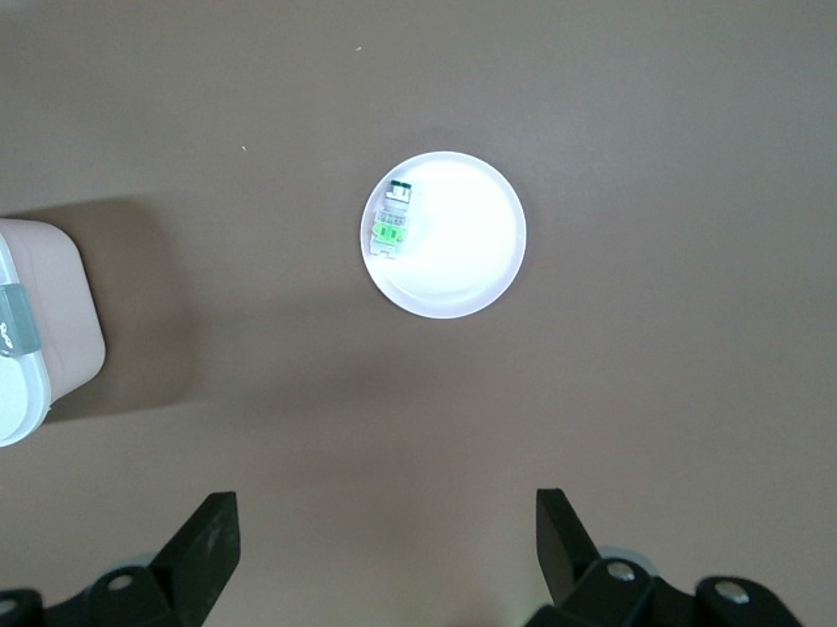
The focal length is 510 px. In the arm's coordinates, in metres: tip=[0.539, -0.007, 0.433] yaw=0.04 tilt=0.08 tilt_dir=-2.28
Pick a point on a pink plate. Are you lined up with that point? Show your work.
Pink plate: at (463, 267)
Where the gripper would land: (429, 301)
Error right in the image: about 0.040 m
Error up in the image: about 0.038 m
Image right, in the arm's axes = (cos(yaw), sin(yaw)) = (cos(0.04), sin(0.04)) = (0.999, 0.040)
Image up, in the arm's axes = (-sin(yaw), cos(yaw)) = (-0.040, 0.999)
Move = error right * image right + error up * image up = 0.040 * (0.999, 0.040) + 0.038 * (-0.040, 0.999) = (0.038, 0.040) m
Goal = tip + move = (0.539, -0.007) + (0.038, 0.040) = (0.577, 0.033) m
Length of the move = sqrt(0.038^2 + 0.040^2) = 0.055 m
Lined up (within 0.02 m)? 0.055 >= 0.02, so no
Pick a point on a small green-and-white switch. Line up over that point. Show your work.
Small green-and-white switch: at (391, 221)
Where the gripper would land: (429, 301)
Error right in the image: about -0.039 m
Error up in the image: about 0.092 m
Image right, in the arm's axes = (cos(yaw), sin(yaw)) = (cos(0.04), sin(0.04)) = (0.999, 0.040)
Image up, in the arm's axes = (-sin(yaw), cos(yaw)) = (-0.040, 0.999)
Move = error right * image right + error up * image up = -0.039 * (0.999, 0.040) + 0.092 * (-0.040, 0.999) = (-0.043, 0.090) m
Goal = tip + move = (0.539, -0.007) + (-0.043, 0.090) = (0.496, 0.083) m
Length of the move = sqrt((-0.043)^2 + 0.090^2) = 0.100 m
Lined up before the move (within 0.02 m)? 0.100 >= 0.02, so no
